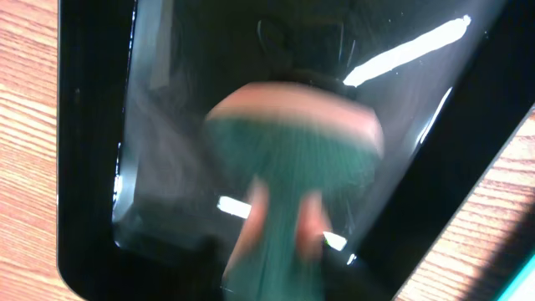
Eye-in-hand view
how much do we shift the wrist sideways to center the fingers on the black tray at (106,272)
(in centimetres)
left 11.6 cm

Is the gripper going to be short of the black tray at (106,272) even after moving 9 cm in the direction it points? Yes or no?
no

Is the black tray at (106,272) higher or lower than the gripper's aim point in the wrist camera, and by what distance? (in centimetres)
down 9.2 cm

